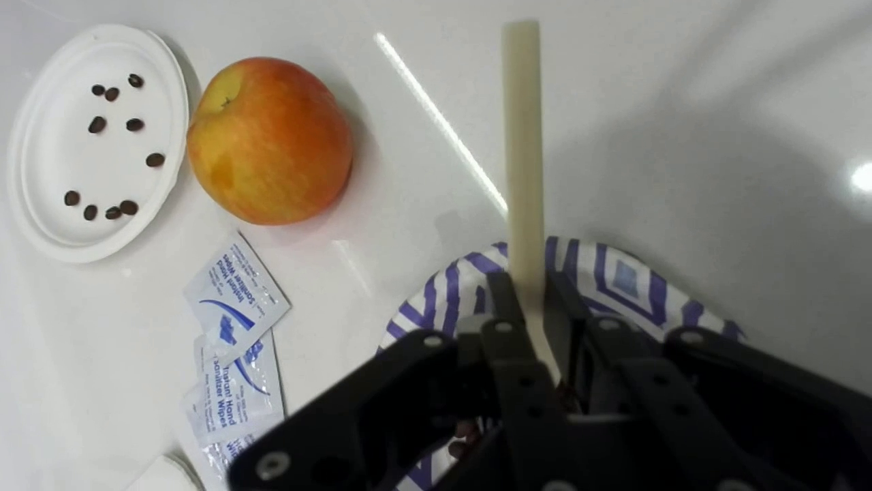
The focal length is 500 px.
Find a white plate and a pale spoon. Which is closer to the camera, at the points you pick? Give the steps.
White plate: pixel (41, 156), depth ≈ 34.8 cm
Pale spoon: pixel (523, 122), depth ≈ 14.7 cm
Depths: 14.7 < 34.8
Closer: pale spoon
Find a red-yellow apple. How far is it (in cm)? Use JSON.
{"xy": [272, 143], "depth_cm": 21.3}
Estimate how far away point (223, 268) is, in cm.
28.4
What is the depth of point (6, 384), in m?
0.339
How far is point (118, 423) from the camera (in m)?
0.298
